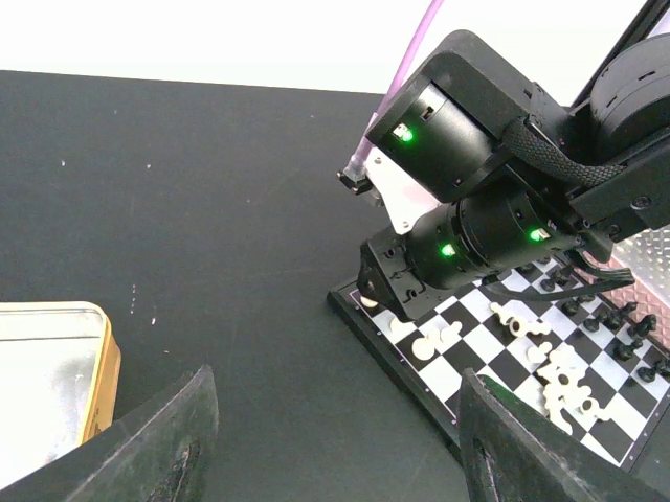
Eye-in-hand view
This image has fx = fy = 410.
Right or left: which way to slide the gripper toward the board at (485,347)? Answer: Hmm, right.
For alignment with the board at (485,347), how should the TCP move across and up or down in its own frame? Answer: Move the gripper 13.6 cm to the right and 17.6 cm down.
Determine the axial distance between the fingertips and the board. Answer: About 24.1 cm along the axis.
